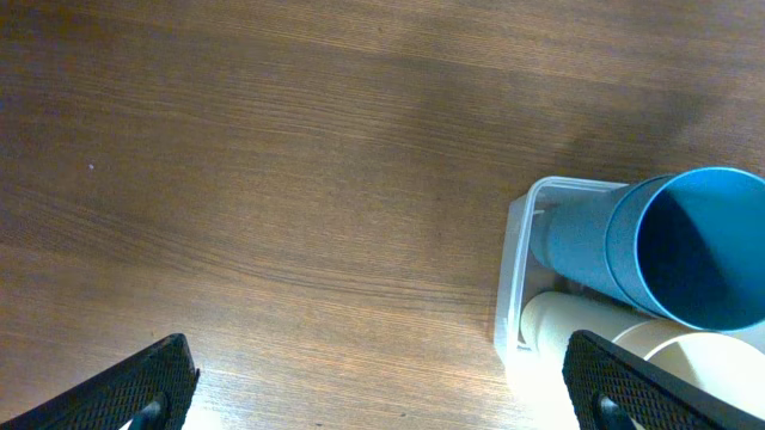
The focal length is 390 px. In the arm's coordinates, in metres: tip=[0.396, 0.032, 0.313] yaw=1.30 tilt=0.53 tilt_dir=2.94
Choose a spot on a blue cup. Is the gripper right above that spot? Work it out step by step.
Blue cup: pixel (658, 243)
Where the gripper would land: (395, 270)
Error right in the picture ≈ 0.206 m
Error up in the picture ≈ 0.029 m
Picture right, in the arm's axes = (cos(yaw), sin(yaw)) = (cos(1.30), sin(1.30)) = (0.267, 0.964)
Picture up, in the arm's axes = (-sin(yaw), cos(yaw)) = (-0.964, 0.267)
Move = error right × picture right + error up × picture up = 0.206 × (0.267, 0.964) + 0.029 × (-0.964, 0.267) = (0.027, 0.206) m
Target = tip + move = (0.396, 0.032) + (0.027, 0.206) = (0.423, 0.238) m
Length of the move = √(0.027² + 0.206²) = 0.208 m
Lined up (within 0.02 m)? 0.208 ≥ 0.02, so no
